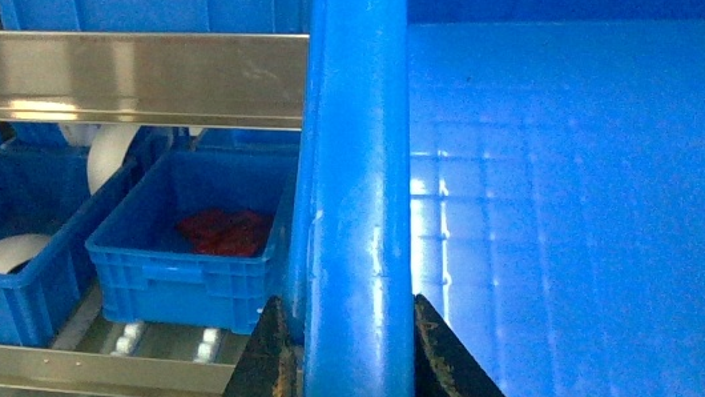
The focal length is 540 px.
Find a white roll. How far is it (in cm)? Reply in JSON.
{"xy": [112, 143], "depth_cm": 120.5}
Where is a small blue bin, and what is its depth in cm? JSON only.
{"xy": [153, 280], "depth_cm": 92.7}
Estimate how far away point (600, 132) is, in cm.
26.4
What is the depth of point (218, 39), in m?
0.484
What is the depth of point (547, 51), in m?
0.286
